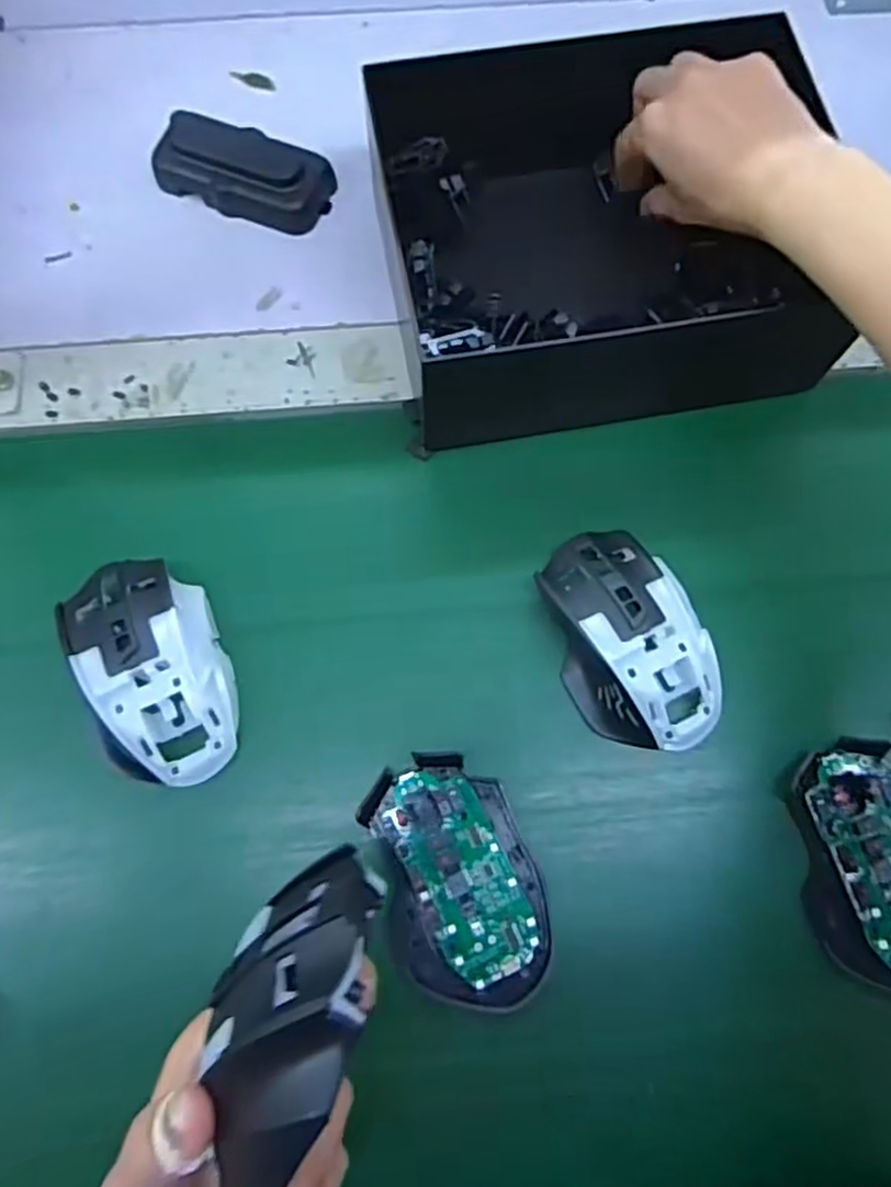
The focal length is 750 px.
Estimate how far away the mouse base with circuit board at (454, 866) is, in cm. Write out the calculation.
Endpoints: (421, 752), (495, 1012)
True span ≈ 12.8 cm
Span in pixels = √((495 − 421)² + (1012 − 752)²) = 270 px
Depth = focal length × true span ÷ span in pixels = 750 × 12.8 ÷ 270 = 35.6 cm
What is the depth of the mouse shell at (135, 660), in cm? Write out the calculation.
Endpoints: (113, 563), (194, 786)
True span ≈ 11.6 cm
Span in pixels = √((194 − 113)² + (786 − 563)²) = 237 px
Depth = focal length × true span ÷ span in pixels = 750 × 11.6 ÷ 237 = 36.7 cm
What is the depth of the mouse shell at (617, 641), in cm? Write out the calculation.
Endpoints: (578, 534), (687, 751)
True span ≈ 12.0 cm
Span in pixels = √((687 − 578)² + (751 − 534)²) = 243 px
Depth = focal length × true span ÷ span in pixels = 750 × 12.0 ÷ 243 = 37.0 cm
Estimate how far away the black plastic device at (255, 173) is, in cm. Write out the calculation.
Endpoints: (158, 141), (331, 208)
True span ≈ 11.3 cm
Span in pixels = √((331 − 158)² + (208 − 141)²) = 186 px
Depth = focal length × true span ÷ span in pixels = 750 × 11.3 ÷ 186 = 45.6 cm
